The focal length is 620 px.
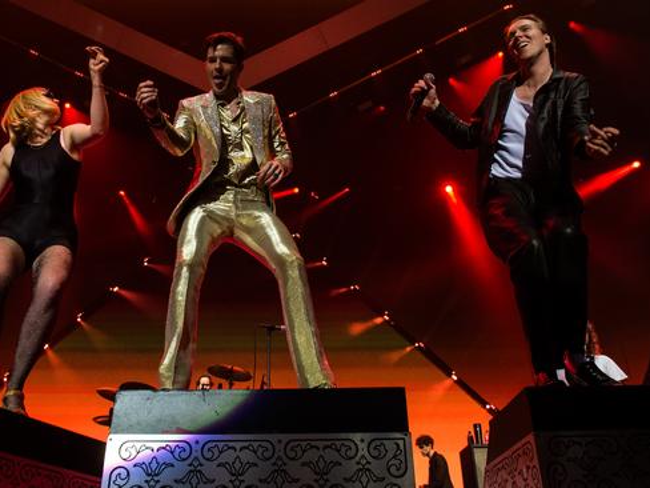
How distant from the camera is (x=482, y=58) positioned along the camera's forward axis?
8924mm

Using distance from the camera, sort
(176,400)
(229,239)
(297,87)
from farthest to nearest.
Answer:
1. (297,87)
2. (229,239)
3. (176,400)

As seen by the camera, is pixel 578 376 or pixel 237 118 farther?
pixel 237 118

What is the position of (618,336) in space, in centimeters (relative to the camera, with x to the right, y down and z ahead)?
(429, 136, 944)

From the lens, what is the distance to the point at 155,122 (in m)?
3.10

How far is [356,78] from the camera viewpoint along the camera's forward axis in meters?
8.81

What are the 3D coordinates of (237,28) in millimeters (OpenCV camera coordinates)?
(-1167, -2873, 8236)

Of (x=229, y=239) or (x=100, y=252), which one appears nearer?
(x=229, y=239)

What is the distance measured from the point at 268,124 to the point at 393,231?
682 cm

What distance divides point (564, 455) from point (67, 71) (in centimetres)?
782

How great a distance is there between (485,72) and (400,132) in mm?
1471

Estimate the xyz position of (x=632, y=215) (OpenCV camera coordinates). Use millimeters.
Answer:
(4528, -424, 9530)

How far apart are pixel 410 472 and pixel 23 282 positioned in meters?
7.91

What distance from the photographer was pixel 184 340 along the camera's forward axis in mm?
2796

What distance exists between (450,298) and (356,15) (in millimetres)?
4591

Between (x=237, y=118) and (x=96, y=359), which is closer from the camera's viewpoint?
(x=237, y=118)

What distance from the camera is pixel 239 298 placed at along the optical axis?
9882mm

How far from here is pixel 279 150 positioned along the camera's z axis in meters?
3.51

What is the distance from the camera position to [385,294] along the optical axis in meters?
10.2

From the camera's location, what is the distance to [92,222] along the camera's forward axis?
9.41 metres

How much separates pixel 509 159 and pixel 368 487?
1.79 meters

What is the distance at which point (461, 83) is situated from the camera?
920 cm

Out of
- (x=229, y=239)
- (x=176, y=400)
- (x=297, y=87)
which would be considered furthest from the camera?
(x=297, y=87)
